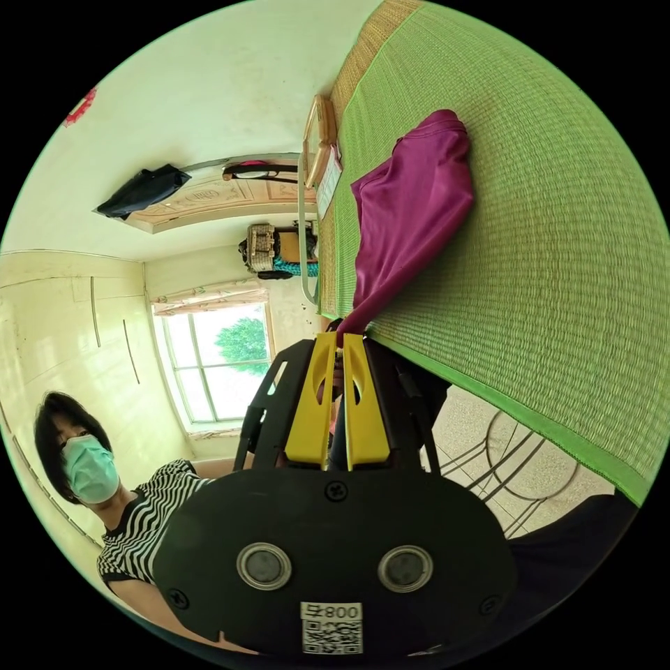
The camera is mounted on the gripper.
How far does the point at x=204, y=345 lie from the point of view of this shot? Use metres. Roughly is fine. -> Approximately 2.91 m.
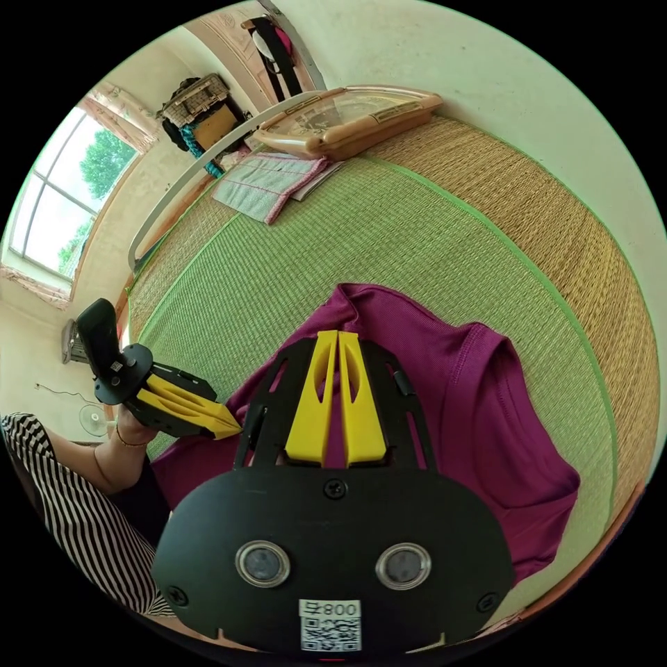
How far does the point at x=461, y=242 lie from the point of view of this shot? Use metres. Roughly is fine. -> Approximately 0.18 m.
